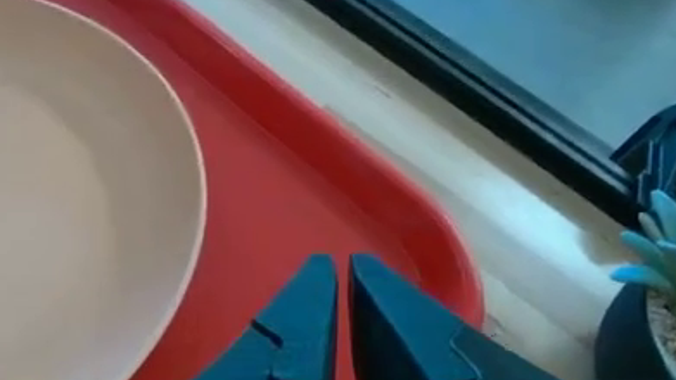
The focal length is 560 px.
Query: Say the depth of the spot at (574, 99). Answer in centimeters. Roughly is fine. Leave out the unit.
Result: 200
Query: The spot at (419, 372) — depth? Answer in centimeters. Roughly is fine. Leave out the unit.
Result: 7
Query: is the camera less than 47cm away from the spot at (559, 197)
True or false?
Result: true
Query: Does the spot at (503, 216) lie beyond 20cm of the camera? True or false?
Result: true
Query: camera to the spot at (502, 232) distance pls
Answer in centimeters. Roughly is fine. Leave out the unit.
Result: 33
